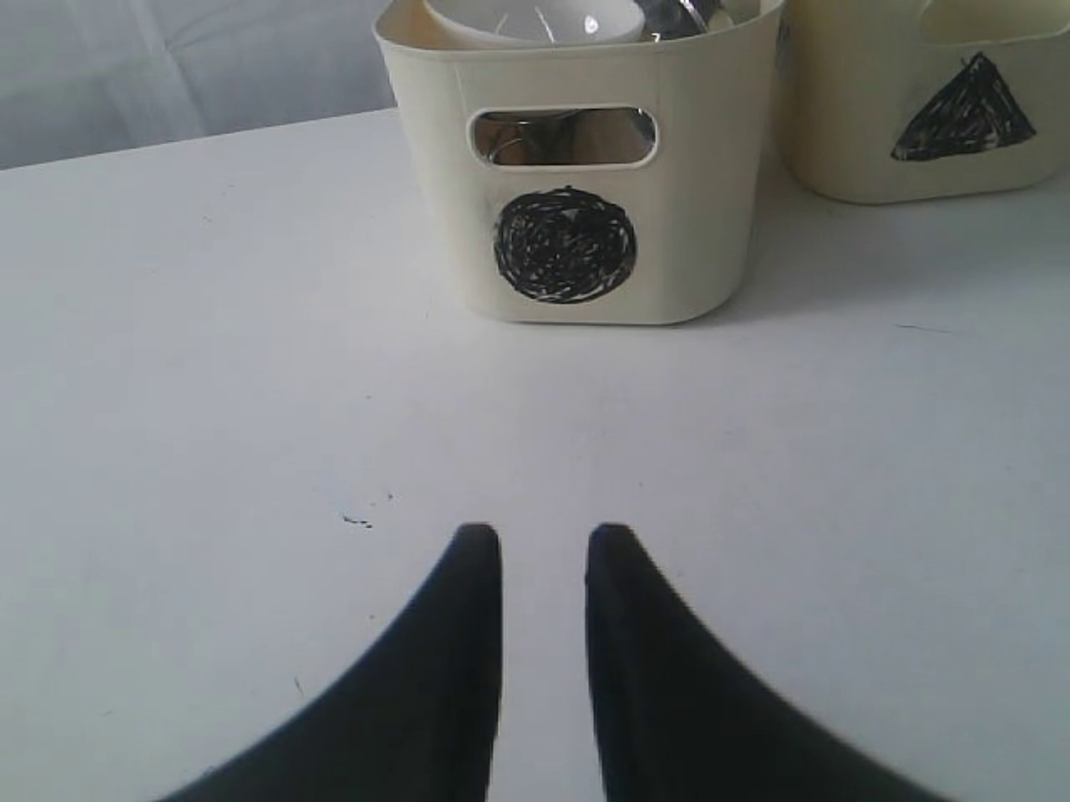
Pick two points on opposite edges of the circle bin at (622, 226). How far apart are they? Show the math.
Actual span ≈ 15.7 cm
Edge pixels: (413, 162), (758, 162)
Span in pixels = 758 − 413 = 345 px
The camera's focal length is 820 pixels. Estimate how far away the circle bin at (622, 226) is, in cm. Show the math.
Depth = focal length × actual span ÷ span in pixels = 820 × 15.7 ÷ 345 = 37.3 cm
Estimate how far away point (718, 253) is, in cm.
39.6
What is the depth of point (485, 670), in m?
0.097
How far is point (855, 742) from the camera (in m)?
0.243
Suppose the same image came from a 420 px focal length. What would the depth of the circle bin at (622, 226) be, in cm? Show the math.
Depth = focal length × actual span ÷ span in pixels = 420 × 15.7 ÷ 345 = 19.1 cm
